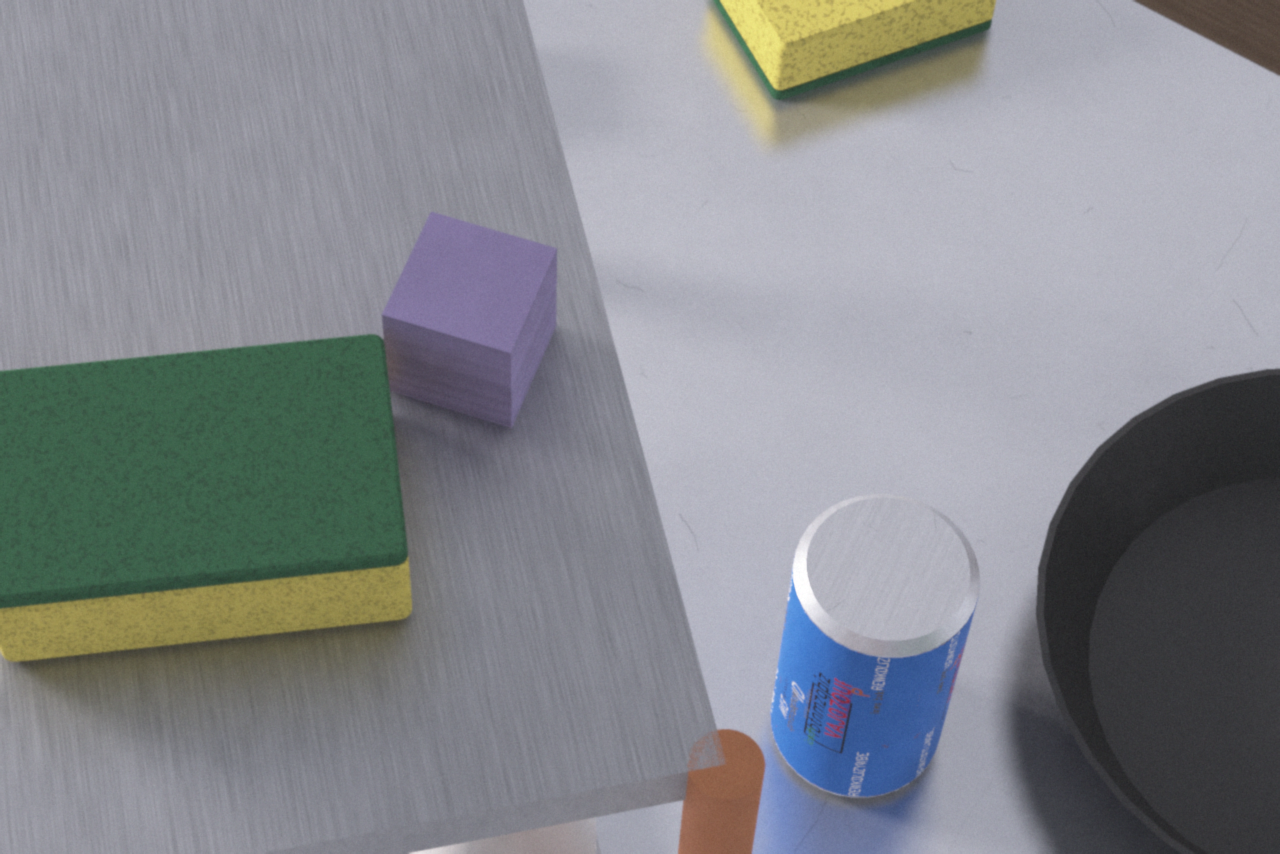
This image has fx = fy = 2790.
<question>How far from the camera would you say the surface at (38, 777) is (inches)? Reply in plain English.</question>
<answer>Somewhere near 27.4 inches.</answer>
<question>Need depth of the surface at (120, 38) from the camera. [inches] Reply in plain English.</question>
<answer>It's roughly 32.5 inches from the lens.</answer>
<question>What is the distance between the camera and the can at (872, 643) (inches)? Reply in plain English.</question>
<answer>It's about 38.0 inches away.</answer>
